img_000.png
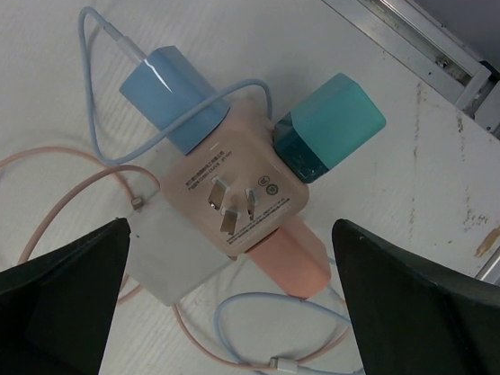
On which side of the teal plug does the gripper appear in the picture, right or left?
left
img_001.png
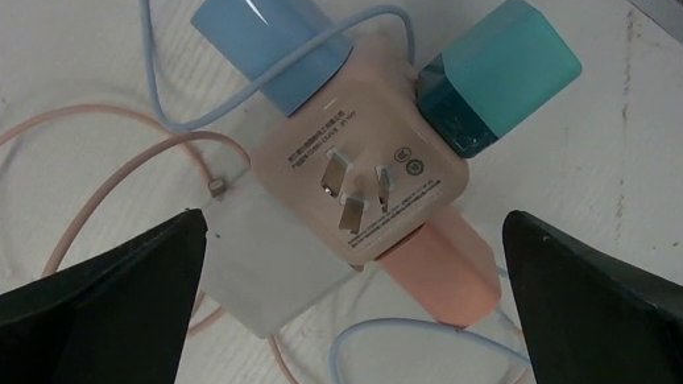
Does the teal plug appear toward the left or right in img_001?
right
